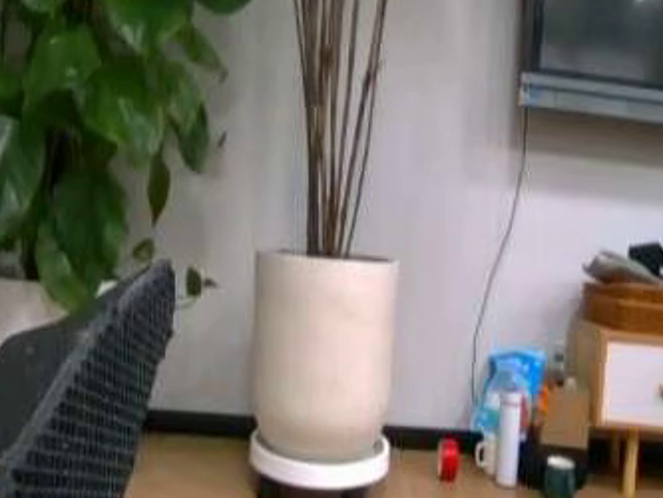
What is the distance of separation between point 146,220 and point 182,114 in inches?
21.43

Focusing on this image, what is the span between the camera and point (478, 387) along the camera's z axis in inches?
85.54

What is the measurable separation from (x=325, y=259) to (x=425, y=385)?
0.726 metres

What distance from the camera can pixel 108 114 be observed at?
4.993 ft

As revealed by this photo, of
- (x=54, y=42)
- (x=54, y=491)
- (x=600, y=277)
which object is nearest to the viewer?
(x=54, y=491)

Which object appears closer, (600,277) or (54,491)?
(54,491)

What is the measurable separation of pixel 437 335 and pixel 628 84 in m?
0.887

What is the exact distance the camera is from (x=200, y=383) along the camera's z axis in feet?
7.094

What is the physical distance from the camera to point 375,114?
215.0 cm

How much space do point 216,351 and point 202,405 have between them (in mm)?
142

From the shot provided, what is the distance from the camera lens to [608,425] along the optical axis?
73.24 inches

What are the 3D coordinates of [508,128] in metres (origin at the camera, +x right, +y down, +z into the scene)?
(0.611, -0.310, 2.160)

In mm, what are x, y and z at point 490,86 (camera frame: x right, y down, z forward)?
(547, -415, 2158)

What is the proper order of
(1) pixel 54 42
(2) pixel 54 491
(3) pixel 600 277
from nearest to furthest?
(2) pixel 54 491, (1) pixel 54 42, (3) pixel 600 277

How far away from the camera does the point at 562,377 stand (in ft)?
6.786

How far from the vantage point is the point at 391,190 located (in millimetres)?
2161

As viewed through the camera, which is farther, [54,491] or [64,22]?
[64,22]

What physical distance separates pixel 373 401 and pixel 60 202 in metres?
0.853

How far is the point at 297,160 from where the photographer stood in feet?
7.055

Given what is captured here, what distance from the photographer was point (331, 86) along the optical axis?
175.2 centimetres

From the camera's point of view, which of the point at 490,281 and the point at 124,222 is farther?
the point at 490,281

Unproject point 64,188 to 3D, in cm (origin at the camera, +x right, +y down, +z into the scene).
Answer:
(-63.4, -10.9, 158.7)

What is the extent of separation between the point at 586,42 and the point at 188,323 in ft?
4.850
